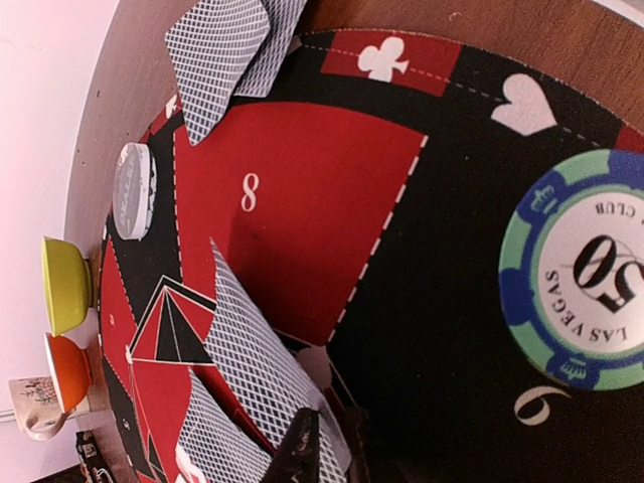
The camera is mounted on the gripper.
farther one between the surface at (x=129, y=242) and the surface at (x=187, y=351)	the surface at (x=129, y=242)
farther from viewpoint the surface at (x=289, y=406) vs the surface at (x=81, y=225)	the surface at (x=81, y=225)
range to the surface at (x=261, y=138)	11.5 centimeters
range to the surface at (x=286, y=109)	10.7 centimeters
the surface at (x=271, y=413) distance from lens	11.4 centimeters
real distance the surface at (x=289, y=406) to the surface at (x=81, y=225)	37.4 centimeters
